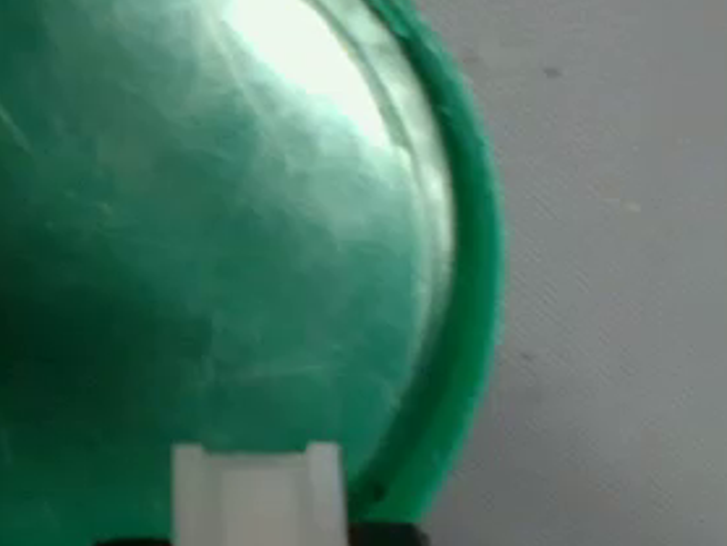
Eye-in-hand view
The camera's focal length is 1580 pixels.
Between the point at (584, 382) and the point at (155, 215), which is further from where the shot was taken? the point at (584, 382)
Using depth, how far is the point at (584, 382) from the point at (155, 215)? 0.049 m
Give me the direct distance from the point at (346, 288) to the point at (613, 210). 0.028 m
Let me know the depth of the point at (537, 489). 0.169 m
